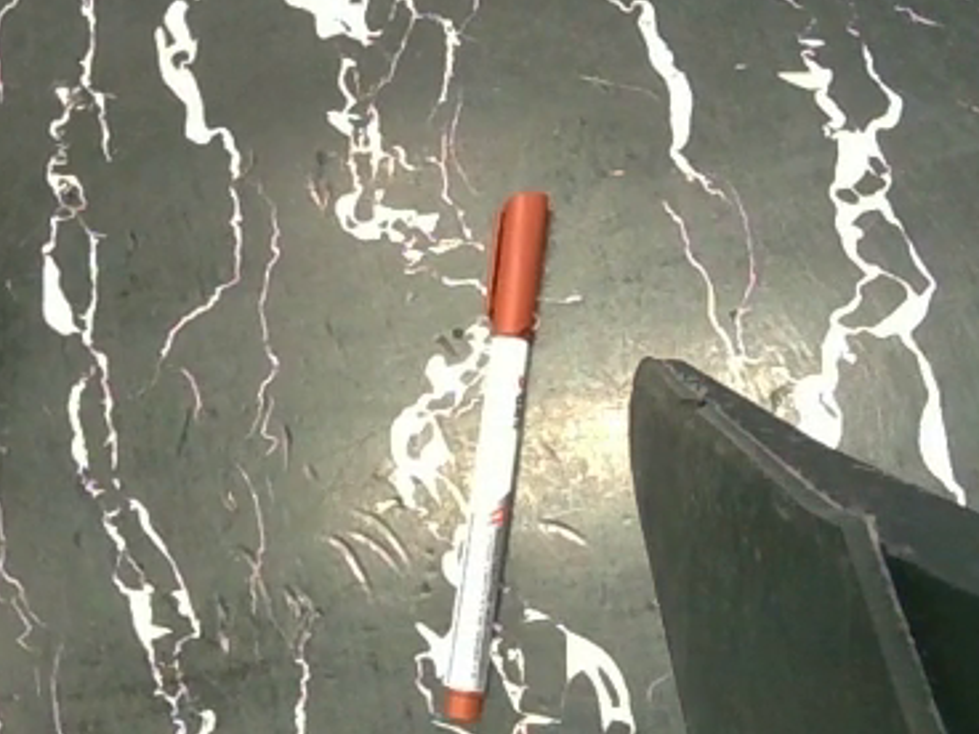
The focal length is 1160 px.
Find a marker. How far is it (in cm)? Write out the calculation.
Position in the image: (493, 445)
Opposite edges: (462, 721), (526, 193)
Size in the image = √((526 - 462)² + (721 - 193)²) = 532 px
Real size ≈ 14.1 cm
Distance from the camera = focal length · real size / size in the image = 1160 · 14.1 / 532 = 30.7 cm
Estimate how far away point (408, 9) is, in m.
0.362
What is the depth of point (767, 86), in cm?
32.7
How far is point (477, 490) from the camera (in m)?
0.310
